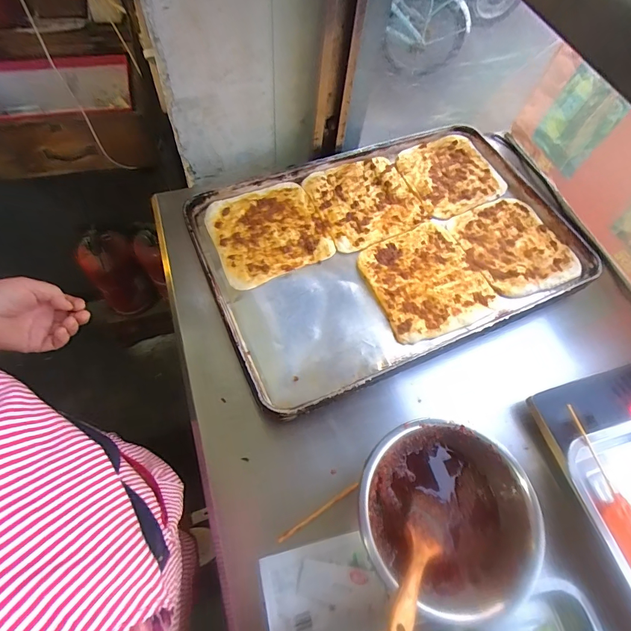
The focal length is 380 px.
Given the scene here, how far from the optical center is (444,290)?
0.60 metres

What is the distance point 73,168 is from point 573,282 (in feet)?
3.21

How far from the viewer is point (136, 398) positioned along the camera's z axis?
130.8 cm

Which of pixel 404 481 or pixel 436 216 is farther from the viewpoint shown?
pixel 436 216

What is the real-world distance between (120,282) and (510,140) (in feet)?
3.62

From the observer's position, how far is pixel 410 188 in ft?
2.34

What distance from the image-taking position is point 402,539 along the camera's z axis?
44.0cm

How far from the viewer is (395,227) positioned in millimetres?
662

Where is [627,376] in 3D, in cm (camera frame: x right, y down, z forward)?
(47.1, 9.2, 57.4)

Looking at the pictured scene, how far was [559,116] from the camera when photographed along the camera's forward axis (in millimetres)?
758

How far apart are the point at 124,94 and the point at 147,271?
45.3 cm

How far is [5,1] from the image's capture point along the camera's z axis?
71.5cm

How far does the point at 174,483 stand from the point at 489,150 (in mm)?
822

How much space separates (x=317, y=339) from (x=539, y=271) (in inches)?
15.57

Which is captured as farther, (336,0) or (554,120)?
(554,120)

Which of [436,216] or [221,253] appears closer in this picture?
[221,253]

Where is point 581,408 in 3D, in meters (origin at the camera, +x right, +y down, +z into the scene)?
(0.388, 0.135, 0.554)

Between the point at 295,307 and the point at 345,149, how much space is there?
37.0 centimetres

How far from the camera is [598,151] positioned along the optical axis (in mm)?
690

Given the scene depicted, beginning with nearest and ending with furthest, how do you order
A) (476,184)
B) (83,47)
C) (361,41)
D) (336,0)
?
(336,0)
(361,41)
(476,184)
(83,47)

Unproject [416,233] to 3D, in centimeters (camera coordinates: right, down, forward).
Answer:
(17.4, -14.2, 65.6)

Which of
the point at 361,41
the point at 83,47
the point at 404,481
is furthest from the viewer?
the point at 83,47

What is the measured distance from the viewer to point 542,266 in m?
0.64
